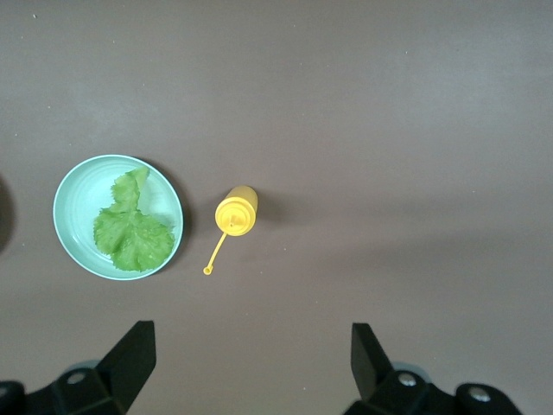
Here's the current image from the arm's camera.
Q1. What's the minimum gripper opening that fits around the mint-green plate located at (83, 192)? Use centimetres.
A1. 19.7 centimetres

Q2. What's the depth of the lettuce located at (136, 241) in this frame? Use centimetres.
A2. 52.9 centimetres

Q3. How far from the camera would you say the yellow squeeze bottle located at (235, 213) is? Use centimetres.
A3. 38.9 centimetres

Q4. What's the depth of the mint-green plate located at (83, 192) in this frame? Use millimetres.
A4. 521 millimetres

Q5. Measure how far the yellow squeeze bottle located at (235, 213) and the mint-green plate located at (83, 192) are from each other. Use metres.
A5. 0.290 metres

